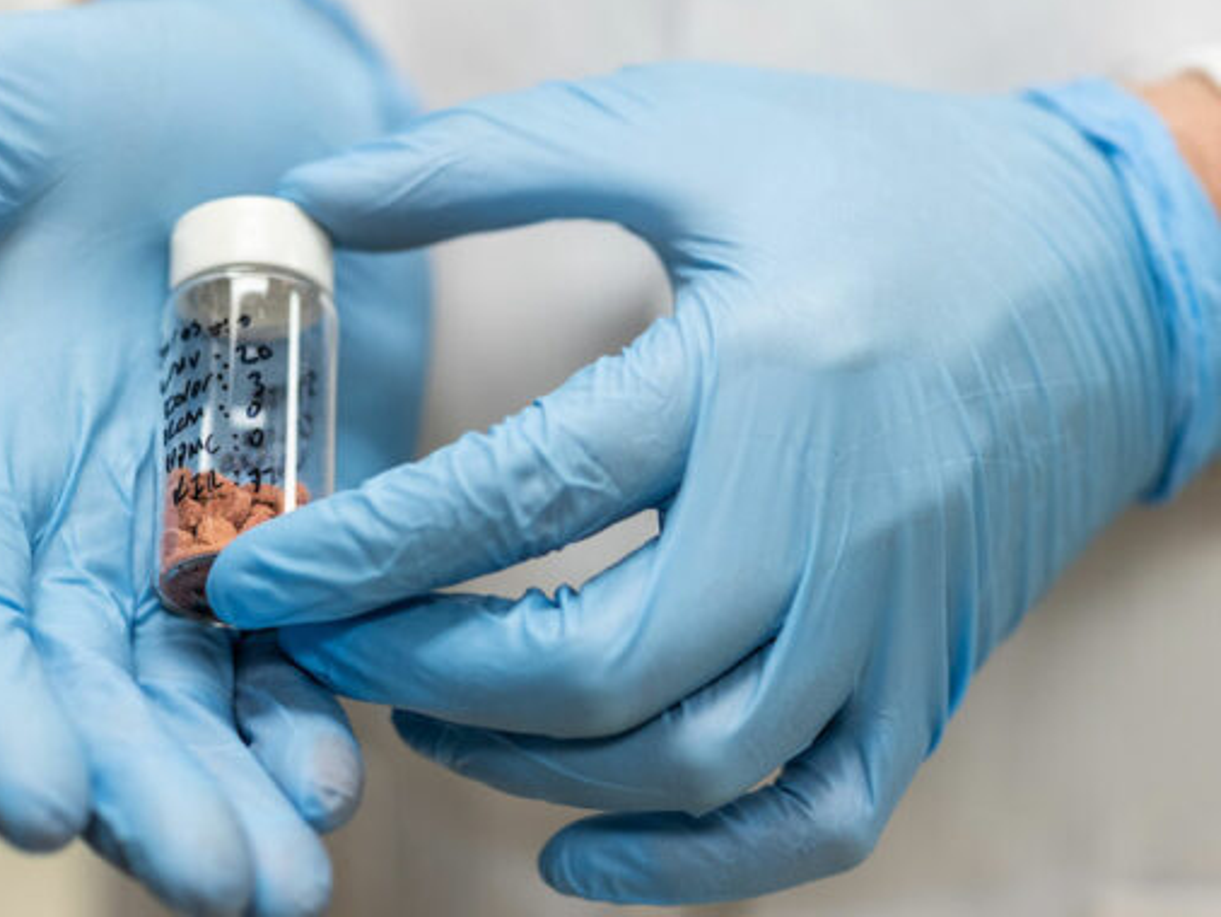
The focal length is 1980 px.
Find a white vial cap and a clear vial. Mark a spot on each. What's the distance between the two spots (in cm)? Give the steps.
White vial cap: pixel (249, 240), depth ~ 29.6 cm
Clear vial: pixel (240, 384), depth ~ 29.4 cm
Difference in the image plane ~ 2.2 cm
Depth difference = 29.6 - 29.4 = 0.2 cm
Straight-line distance = sqrt(difference in the image plane**2 + depth difference**2) = sqrt(2.2**2 + 0.2**2) = 2.2 cm
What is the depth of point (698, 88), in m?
0.321
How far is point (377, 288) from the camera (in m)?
0.355
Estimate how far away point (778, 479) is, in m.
0.286
